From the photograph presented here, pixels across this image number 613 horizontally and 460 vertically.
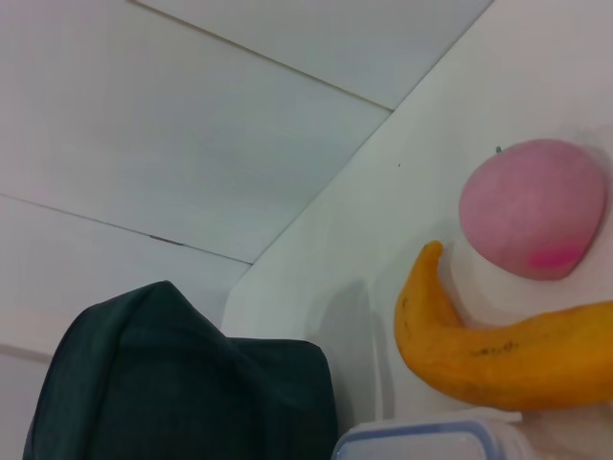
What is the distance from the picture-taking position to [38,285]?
88.4 centimetres

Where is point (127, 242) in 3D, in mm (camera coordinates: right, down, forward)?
(-238, 14, 748)

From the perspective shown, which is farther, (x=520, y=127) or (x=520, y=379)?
(x=520, y=127)

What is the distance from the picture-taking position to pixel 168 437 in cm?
30.1

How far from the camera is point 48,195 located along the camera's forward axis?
66.1 cm

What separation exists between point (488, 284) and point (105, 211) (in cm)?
50.1

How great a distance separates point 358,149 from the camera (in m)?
0.579

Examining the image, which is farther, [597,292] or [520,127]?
[520,127]

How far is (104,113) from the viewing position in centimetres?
53.7

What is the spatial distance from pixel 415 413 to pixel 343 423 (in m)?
0.093

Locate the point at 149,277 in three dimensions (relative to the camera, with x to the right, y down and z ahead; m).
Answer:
(-0.234, 0.065, 0.833)

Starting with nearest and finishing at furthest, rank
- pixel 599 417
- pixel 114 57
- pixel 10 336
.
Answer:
1. pixel 599 417
2. pixel 114 57
3. pixel 10 336

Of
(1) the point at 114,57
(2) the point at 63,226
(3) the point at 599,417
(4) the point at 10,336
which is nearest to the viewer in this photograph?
(3) the point at 599,417

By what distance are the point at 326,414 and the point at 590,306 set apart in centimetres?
19.1

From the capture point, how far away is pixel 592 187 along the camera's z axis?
25.5 centimetres

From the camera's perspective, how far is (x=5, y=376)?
1.290m

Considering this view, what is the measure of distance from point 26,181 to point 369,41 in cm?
41.2

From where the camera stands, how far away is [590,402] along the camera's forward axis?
0.735 ft

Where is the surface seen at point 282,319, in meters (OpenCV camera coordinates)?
(-0.034, 0.096, 0.633)

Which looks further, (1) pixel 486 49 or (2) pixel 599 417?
(1) pixel 486 49

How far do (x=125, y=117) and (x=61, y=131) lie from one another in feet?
0.235

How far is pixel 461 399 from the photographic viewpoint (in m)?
0.273

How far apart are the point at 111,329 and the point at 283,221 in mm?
376
